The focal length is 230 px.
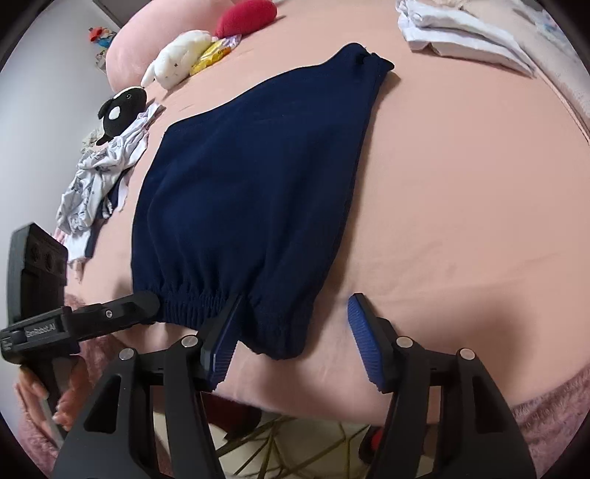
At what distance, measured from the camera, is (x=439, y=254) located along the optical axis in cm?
10.7

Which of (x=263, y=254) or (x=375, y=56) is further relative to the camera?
(x=375, y=56)

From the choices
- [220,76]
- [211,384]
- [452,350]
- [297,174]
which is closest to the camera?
[211,384]

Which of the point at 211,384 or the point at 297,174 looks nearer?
the point at 211,384

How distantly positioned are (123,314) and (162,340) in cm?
6.7

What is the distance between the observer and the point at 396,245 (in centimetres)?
11.8

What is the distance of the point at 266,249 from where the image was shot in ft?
0.425

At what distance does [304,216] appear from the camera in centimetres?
13.0

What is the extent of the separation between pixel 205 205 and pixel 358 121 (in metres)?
0.129

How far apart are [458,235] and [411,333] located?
0.201 ft

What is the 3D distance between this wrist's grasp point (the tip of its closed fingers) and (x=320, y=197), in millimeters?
65

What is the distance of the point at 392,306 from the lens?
4.26 inches

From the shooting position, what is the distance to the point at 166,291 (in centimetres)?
14.2

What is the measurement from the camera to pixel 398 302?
0.353 feet

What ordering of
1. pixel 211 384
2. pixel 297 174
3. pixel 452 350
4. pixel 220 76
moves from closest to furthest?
pixel 211 384, pixel 452 350, pixel 297 174, pixel 220 76

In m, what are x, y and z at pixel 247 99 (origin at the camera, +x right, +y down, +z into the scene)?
(-0.044, -0.141, 0.188)

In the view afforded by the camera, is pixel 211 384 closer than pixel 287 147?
Yes

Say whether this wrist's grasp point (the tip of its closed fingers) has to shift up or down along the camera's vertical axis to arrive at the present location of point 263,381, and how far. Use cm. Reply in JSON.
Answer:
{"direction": "down", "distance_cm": 4.6}

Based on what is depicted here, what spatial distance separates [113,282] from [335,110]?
309mm

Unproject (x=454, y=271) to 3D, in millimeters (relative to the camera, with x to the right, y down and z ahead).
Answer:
(88, 15, 100)

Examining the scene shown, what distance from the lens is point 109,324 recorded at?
93 mm

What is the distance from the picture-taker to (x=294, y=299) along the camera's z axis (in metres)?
0.115

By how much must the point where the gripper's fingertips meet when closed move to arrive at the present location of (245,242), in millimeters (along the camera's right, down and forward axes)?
(-30, -37, 7)

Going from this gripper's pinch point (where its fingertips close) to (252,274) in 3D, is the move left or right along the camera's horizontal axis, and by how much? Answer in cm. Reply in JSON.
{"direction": "left", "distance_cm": 2.4}

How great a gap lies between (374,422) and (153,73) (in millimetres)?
690

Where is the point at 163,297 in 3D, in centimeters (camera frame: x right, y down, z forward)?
(-9.1, 3.8, 13.9)

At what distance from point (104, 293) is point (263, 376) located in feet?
0.833
